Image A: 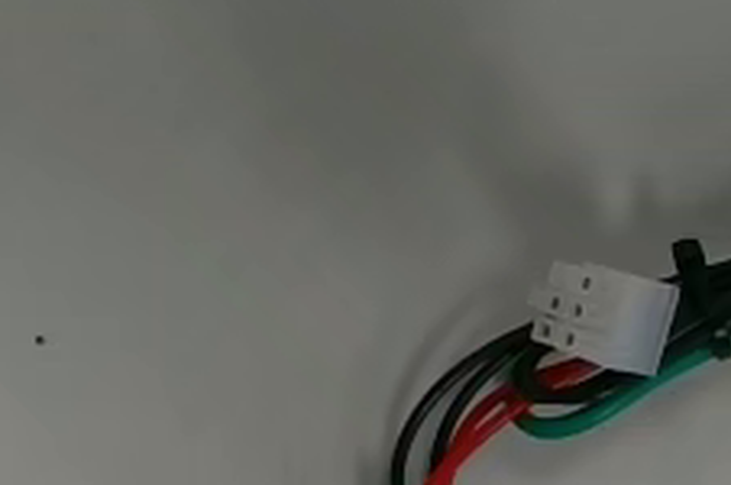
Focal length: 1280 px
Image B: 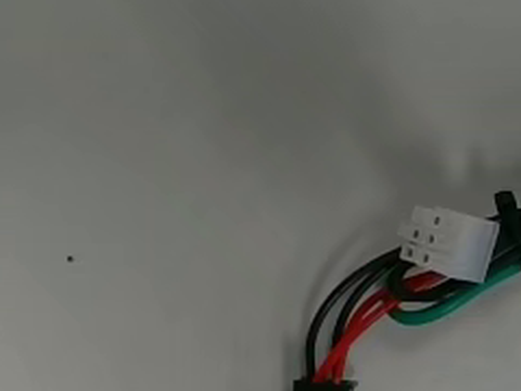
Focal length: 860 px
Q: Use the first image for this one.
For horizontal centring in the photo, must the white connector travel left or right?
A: left
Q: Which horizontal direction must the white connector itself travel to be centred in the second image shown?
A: left
